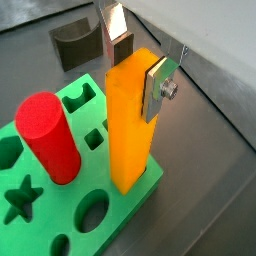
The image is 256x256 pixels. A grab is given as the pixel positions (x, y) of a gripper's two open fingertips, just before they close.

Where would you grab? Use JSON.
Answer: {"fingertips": [[20, 154], [74, 114]]}

